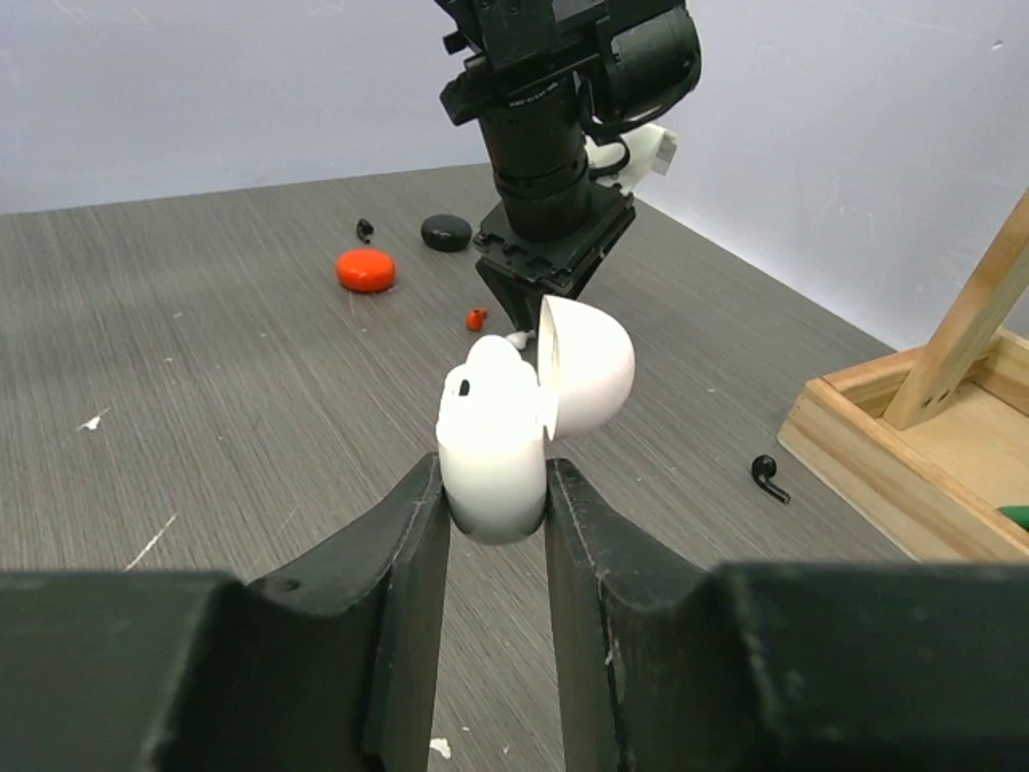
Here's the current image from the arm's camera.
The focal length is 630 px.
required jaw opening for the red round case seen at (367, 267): 49 millimeters
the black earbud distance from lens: 399 millimeters
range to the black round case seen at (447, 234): 588 millimeters
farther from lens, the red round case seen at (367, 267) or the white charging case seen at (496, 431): The red round case
